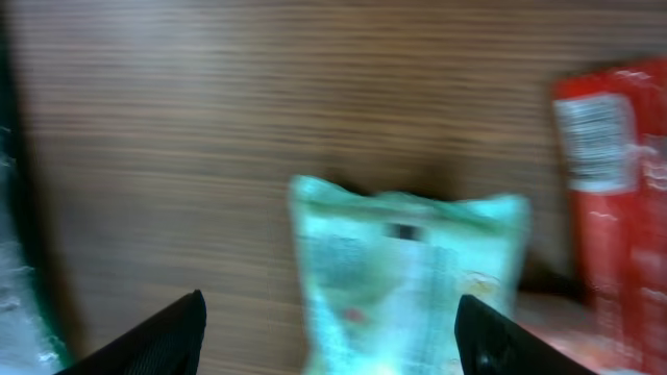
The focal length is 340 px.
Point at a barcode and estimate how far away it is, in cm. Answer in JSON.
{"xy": [594, 116], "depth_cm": 11.4}
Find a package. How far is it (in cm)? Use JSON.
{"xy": [610, 103], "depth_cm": 11.2}
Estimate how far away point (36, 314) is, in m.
0.18
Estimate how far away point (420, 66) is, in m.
0.12
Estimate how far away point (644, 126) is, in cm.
11.0
